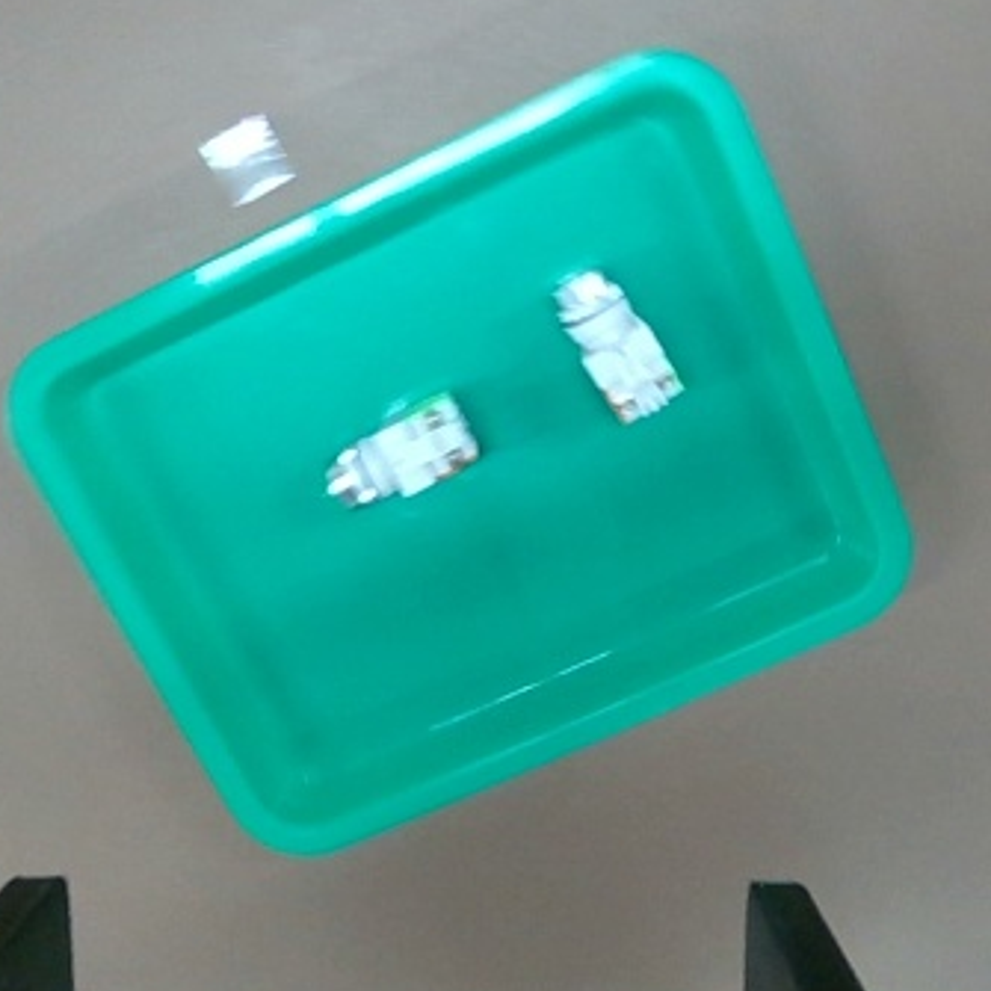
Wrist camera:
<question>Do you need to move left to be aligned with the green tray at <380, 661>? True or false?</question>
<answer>True</answer>
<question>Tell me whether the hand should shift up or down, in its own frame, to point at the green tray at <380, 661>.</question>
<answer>Down</answer>
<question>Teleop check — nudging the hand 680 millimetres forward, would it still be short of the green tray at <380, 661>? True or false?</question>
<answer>False</answer>
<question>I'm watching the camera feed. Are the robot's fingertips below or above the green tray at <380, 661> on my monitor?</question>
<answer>Below</answer>
